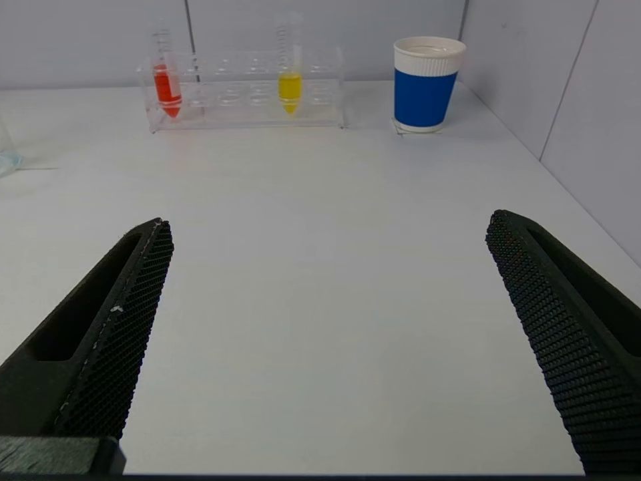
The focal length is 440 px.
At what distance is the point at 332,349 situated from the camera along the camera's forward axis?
26.5cm

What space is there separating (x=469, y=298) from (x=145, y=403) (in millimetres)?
216

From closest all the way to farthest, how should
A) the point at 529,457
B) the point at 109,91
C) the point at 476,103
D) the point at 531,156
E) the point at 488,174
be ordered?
the point at 529,457, the point at 488,174, the point at 531,156, the point at 476,103, the point at 109,91

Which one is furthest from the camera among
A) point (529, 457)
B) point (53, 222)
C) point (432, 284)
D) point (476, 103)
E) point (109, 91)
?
point (109, 91)

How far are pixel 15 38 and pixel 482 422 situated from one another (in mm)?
765

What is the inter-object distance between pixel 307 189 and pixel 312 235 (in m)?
0.073

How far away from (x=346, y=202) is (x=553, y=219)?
0.576 feet

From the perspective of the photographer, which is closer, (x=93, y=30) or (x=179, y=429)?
(x=179, y=429)

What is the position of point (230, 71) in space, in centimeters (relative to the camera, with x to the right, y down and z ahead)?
(-13.9, -25.8, 65.9)

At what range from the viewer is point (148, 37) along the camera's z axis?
62.8 cm

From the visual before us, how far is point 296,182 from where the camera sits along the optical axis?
423 mm

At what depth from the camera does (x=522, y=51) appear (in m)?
0.491

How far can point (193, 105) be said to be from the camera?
555 millimetres

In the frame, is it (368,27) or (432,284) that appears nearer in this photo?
(432,284)

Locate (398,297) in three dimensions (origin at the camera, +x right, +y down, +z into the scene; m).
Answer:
(0.053, 0.039, 0.301)

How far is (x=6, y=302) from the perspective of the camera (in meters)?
0.290

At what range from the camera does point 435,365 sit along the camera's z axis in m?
0.258

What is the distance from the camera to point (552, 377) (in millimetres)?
97

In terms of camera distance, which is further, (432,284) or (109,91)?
(109,91)

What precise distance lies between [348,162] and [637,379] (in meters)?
0.399

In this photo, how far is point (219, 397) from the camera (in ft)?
0.778

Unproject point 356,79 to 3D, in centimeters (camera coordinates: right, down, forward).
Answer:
(5.5, -24.9, 68.2)

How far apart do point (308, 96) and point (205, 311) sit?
0.366 meters
